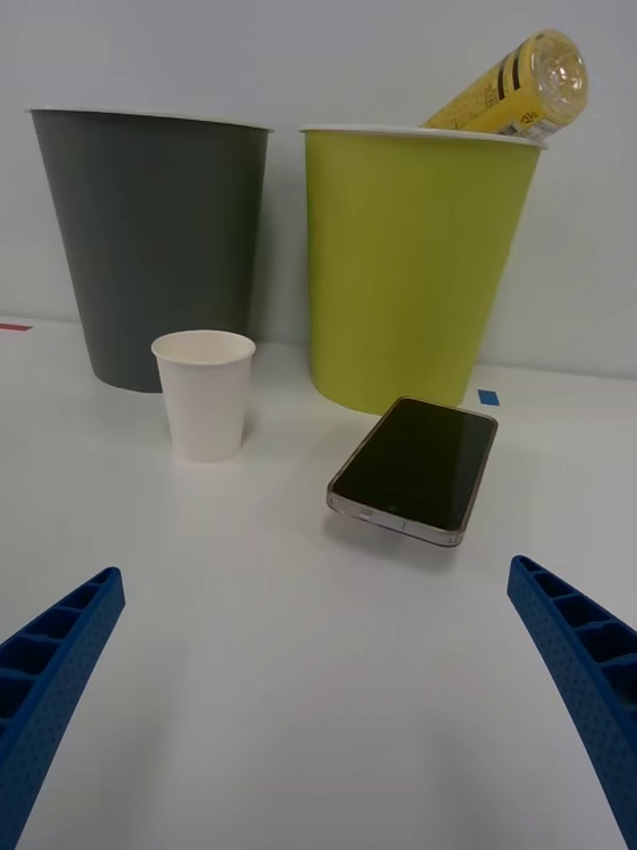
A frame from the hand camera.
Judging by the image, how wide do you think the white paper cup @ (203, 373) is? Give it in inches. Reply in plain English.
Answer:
My estimate is 2.3 inches.
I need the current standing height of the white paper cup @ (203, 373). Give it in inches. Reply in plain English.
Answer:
It's 3.3 inches tall.
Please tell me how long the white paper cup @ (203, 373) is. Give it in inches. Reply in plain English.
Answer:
3.9 inches or so.
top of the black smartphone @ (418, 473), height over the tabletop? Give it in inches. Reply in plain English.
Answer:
Its top is 1.6 inches up.
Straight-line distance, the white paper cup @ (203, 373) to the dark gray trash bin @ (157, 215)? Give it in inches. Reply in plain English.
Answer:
Straight line: 5.9 inches.
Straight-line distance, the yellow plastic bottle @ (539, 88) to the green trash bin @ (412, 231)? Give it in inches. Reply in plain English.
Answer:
Straight line: 4.7 inches.
